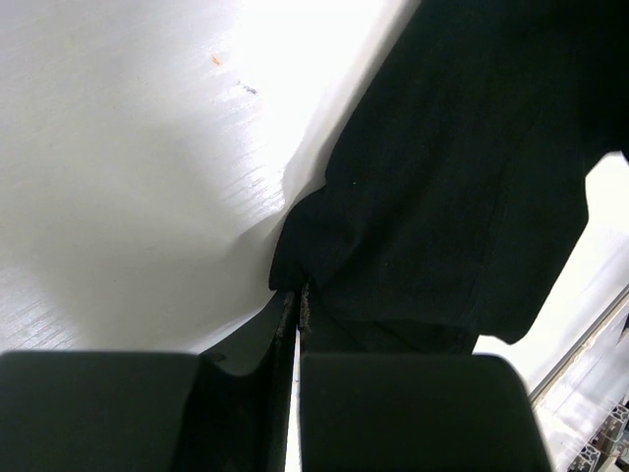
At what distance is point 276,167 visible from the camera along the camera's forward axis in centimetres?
12.6

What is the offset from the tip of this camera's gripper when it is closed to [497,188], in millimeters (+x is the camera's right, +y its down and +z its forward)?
(98, -42, 44)

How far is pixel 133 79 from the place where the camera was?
0.306ft

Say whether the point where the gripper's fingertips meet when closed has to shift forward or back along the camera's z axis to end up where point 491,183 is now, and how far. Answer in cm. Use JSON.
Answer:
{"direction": "forward", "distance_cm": 4.0}

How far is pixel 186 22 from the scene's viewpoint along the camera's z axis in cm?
9.5

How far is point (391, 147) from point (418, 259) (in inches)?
2.23

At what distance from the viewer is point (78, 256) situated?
0.334 feet

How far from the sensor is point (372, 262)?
16.3cm

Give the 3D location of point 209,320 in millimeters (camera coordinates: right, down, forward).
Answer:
(-36, 28, 134)

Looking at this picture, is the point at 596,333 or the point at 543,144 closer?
the point at 543,144

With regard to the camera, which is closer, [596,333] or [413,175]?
[413,175]

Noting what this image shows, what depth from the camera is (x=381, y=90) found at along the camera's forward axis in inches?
5.33

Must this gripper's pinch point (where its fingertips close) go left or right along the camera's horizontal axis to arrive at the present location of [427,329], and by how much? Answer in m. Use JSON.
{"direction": "right", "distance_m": 0.066}

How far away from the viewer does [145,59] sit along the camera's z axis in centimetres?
9.3

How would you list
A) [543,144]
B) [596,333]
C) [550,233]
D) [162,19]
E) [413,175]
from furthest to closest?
[596,333], [550,233], [543,144], [413,175], [162,19]

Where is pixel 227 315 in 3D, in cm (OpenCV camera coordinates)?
(-3.1, 2.7, 13.8)

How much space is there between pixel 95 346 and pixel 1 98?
2.77 inches

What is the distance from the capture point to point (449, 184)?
17.3 cm

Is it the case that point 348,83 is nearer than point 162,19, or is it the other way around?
point 162,19

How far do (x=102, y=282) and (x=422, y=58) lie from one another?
0.129m

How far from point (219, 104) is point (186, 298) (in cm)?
6.2

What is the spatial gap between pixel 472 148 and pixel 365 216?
63 millimetres

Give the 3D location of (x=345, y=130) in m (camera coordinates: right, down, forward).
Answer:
(0.011, -0.038, 0.134)

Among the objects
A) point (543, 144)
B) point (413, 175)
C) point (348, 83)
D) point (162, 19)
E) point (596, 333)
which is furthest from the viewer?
point (596, 333)

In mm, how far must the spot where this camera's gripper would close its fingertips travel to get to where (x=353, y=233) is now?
29

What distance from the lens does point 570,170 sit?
0.222 metres

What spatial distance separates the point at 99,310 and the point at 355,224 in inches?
3.58
